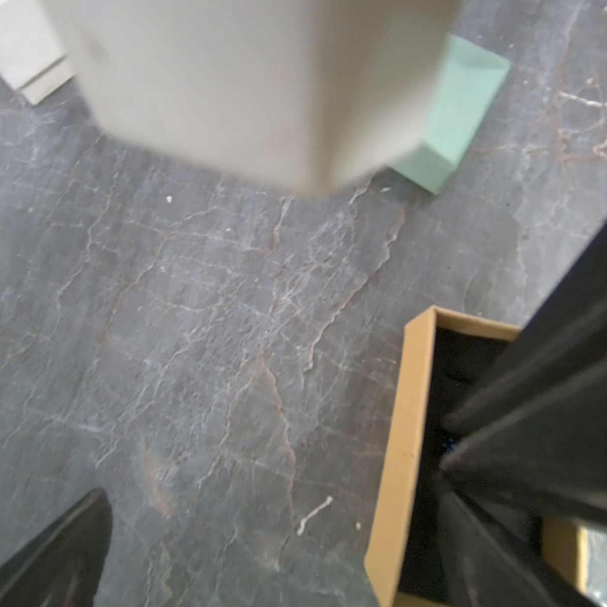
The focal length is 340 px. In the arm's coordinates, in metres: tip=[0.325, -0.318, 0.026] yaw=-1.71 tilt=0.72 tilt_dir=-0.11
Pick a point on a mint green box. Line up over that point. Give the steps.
Mint green box: at (474, 70)
Spot straight below the gripper: (279, 480)
Error right in the picture ≈ 0.076 m
Error up in the picture ≈ 0.137 m
Picture right, in the arm's axes = (cos(yaw), sin(yaw)) = (cos(-1.71), sin(-1.71)) = (-0.139, -0.990)
Picture up, in the arm's axes = (-sin(yaw), cos(yaw)) = (0.990, -0.139)
Move = error right × picture right + error up × picture up = 0.076 × (-0.139, -0.990) + 0.137 × (0.990, -0.139) = (0.125, -0.094) m
New position = tip + move = (0.325, -0.318) + (0.125, -0.094) = (0.450, -0.412) m
Length of the move = √(0.125² + (-0.094)²) = 0.156 m
Lined up to begin with (within 0.02 m)? 0.156 ≥ 0.02, so no
